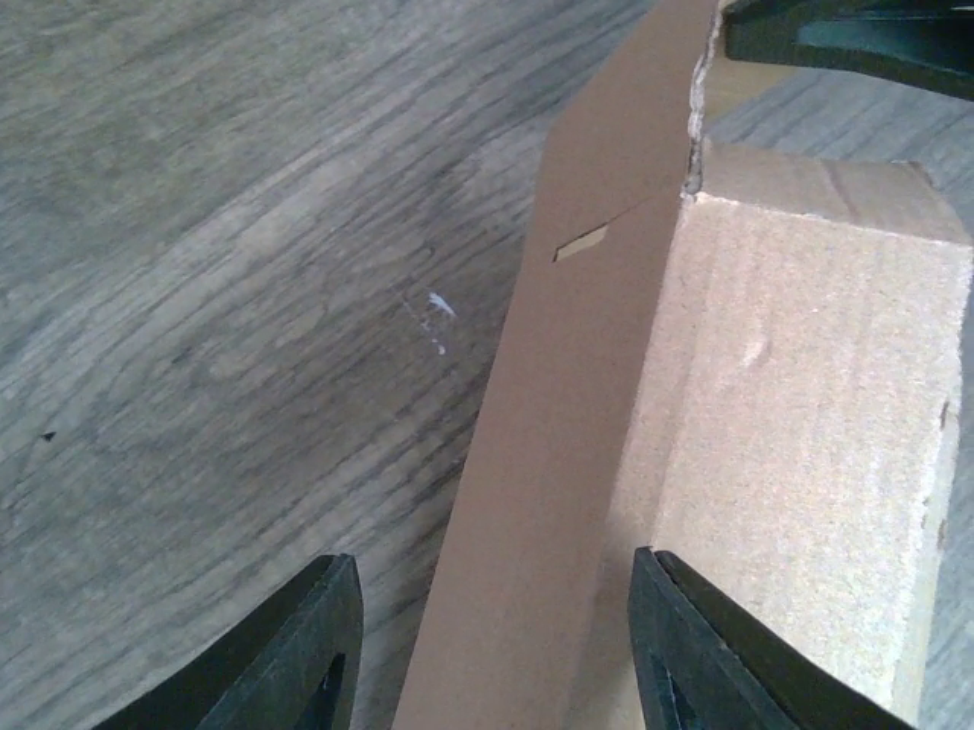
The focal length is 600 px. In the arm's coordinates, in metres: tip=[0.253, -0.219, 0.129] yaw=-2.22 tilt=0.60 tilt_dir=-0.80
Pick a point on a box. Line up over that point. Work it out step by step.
Box: pixel (725, 387)
Where the gripper would land: (475, 542)
Offset right in the image ~ 0.044 m
Offset up in the image ~ 0.033 m
Image right, in the arm's axes = (cos(yaw), sin(yaw)) = (cos(-2.22), sin(-2.22)) = (-0.605, -0.797)
Image up, in the arm's axes = (-sin(yaw), cos(yaw)) = (0.797, -0.605)
Move = offset right * image right + offset up * image up = 0.044 * (-0.605, -0.797) + 0.033 * (0.797, -0.605) = (0.000, -0.055) m
Goal = tip + move = (0.253, -0.219) + (0.000, -0.055) = (0.253, -0.274) m
Length of the move = sqrt(0.000**2 + (-0.055)**2) = 0.055 m
Lined up to begin with (within 0.02 m)? 0.055 >= 0.02, so no
